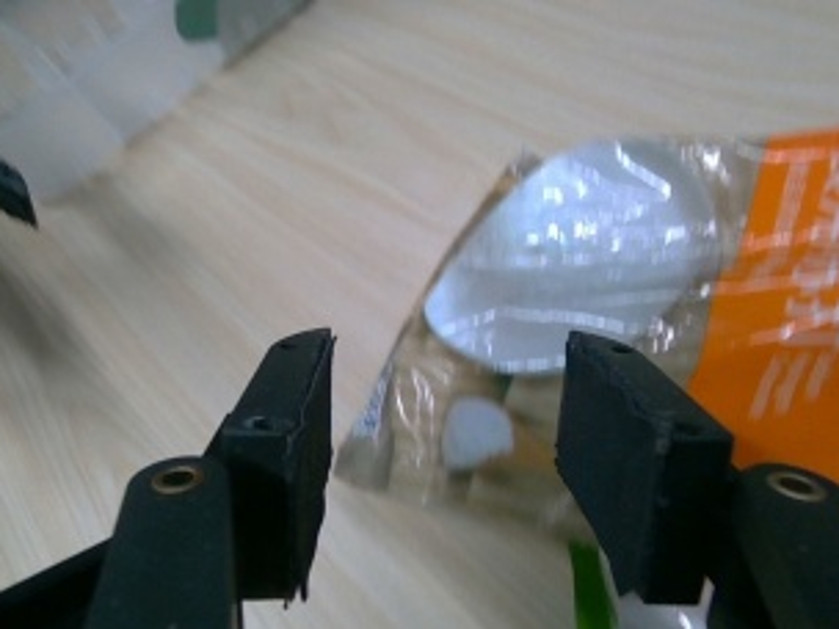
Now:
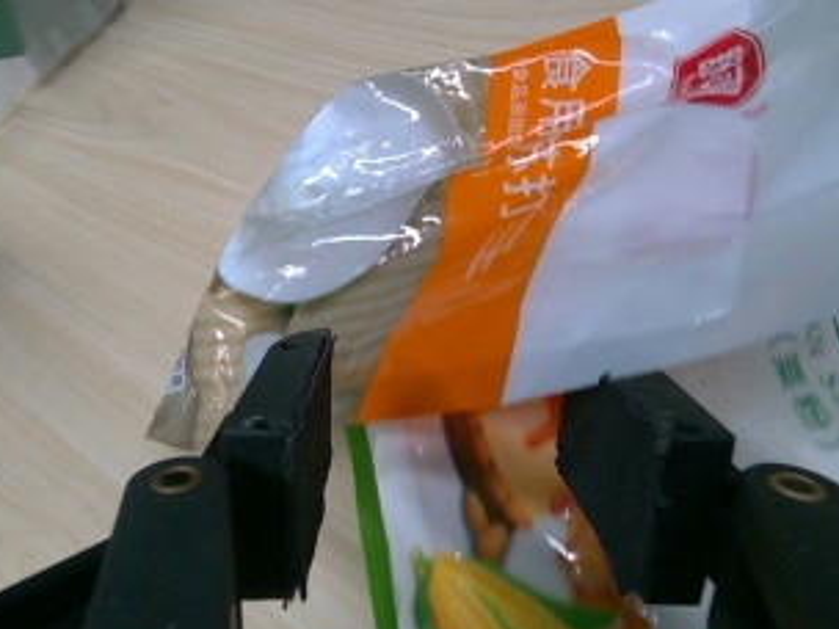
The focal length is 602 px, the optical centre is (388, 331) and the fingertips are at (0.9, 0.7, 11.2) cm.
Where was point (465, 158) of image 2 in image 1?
[718, 248]
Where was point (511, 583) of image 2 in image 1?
out of view
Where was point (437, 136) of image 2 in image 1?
[687, 216]
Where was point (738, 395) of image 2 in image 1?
out of view
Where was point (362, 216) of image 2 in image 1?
[600, 295]
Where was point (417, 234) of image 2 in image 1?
[671, 333]
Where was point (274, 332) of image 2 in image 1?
[488, 397]
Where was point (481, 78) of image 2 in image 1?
[750, 165]
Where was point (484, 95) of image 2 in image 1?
[751, 183]
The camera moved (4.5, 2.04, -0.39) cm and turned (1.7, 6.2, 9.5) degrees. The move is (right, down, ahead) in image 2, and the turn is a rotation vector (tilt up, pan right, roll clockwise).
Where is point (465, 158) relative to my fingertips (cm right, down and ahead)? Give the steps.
Match in image 1: (718, 248)
Lens distortion: small
Without the rotation = (718, 248) rotated by (-1.7, -6.2, -9.5) degrees = (621, 225)
Parallax in x = 621 - 465 = 156 px
Pixels from centre = 621 - 388 = 233 px
Depth = (focal length * move right - pixels from centre * move ahead) / parallax = (602 * 4.5 - 233 * (-0.39)) / 156 = (2709 - (-90.87)) / 156 = 2799.87 / 156 = 17.9 cm
Right of the camera = (x - centre x) * depth / focal length = (465 - 388) * 17.9 / 602 = 2.3 cm
Down from the camera = (y - centre y) * depth / focal length = (158 - 331) * 17.9 / 602 = -5.1 cm
From the fingertips = (right, down, depth) - fingertips = (2.3, -5.1, 17.9) - (0.9, 0.7, 11.2) = (1.4, -5.8, 6.7) cm
Between the fingers? no
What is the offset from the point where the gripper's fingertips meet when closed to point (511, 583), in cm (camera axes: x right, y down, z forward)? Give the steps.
Match in image 1: out of view, so can't triangulate
Estimated depth ≈ 10.3 cm
Right of the camera = (x - centre x) * depth / focal length = (511 - 388) * 10.3 / 602 = 2.1 cm
Down from the camera = (y - centre y) * depth / focal length = (583 - 331) * 10.3 / 602 = 4.3 cm
From the fingertips = (right, down, depth) - fingertips = (2.1, 4.3, 10.3) - (0.9, 0.7, 11.2) = (1.2, 3.6, -0.9) cm
Between the fingers? no
